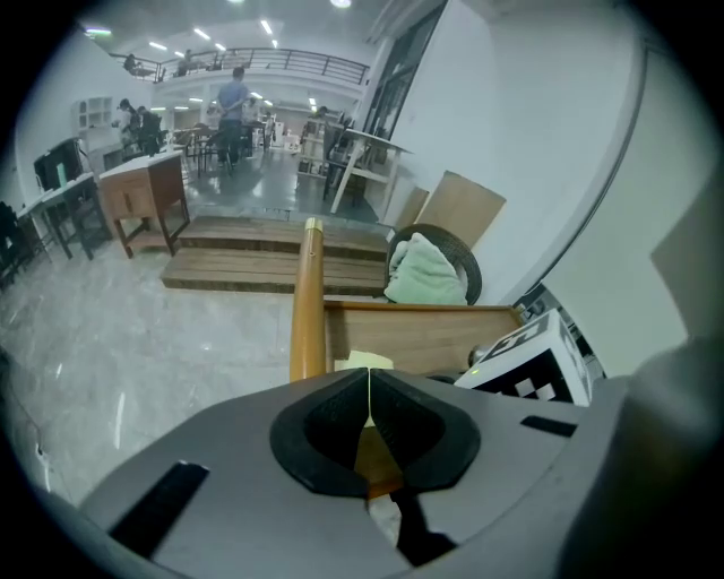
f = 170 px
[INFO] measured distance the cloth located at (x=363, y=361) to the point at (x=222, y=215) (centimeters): 172.2
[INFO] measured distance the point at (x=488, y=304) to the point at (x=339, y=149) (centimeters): 277.9
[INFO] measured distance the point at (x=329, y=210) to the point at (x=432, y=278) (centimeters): 126.8
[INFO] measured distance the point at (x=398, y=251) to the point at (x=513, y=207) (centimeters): 67.3
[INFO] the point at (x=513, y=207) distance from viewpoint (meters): 0.690
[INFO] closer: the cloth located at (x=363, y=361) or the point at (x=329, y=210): cloth located at (x=363, y=361)
